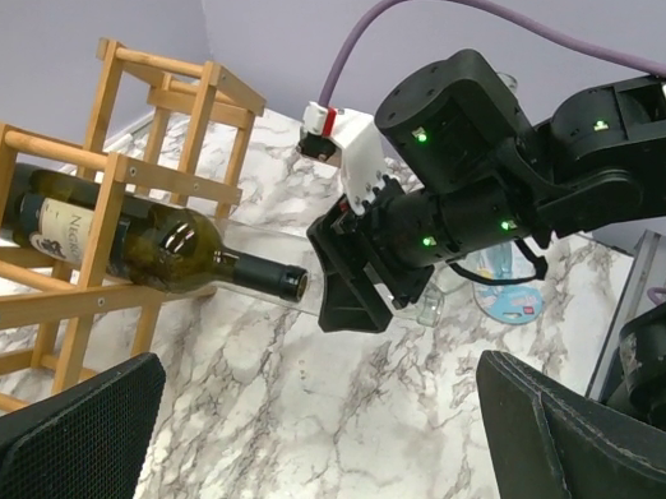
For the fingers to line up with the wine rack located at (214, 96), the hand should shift 109 millimetres left.
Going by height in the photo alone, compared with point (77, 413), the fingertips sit higher.
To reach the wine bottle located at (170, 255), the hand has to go left.
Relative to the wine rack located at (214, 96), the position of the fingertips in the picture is lower.
